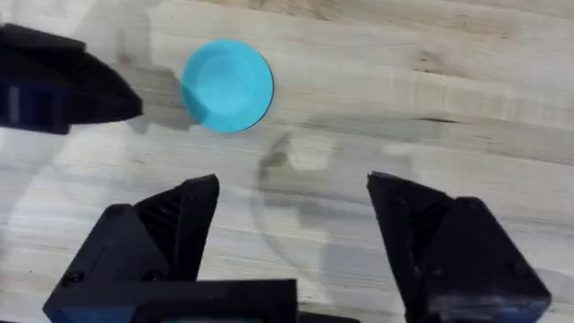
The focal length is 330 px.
Operator: Could you estimate how far the spot at pixel [307, 13] is from the camera, in cm? No need to be exact.
Robot: 41
Operator: what depth is the spot at pixel [28, 58] at
Report lengths in cm. No need to be exact.
Robot: 21
Operator: Checking: how far is the spot at pixel [477, 97] from my camera right now, in cm? No need to be exact.
Robot: 42
Operator: Does the spot at pixel [274, 24] fall at a range of less than 20 centimetres from the camera?
Robot: No.
Operator: i need the depth for the spot at pixel [122, 17]
Report lengths in cm. No need to be exact.
Robot: 41
Operator: What depth would a depth sensor at the camera report for the spot at pixel [541, 223], in cm? No need to be exact.
Robot: 43
Operator: what depth is the spot at pixel [327, 263] at
Report lengths in cm. No need to be exact.
Robot: 43
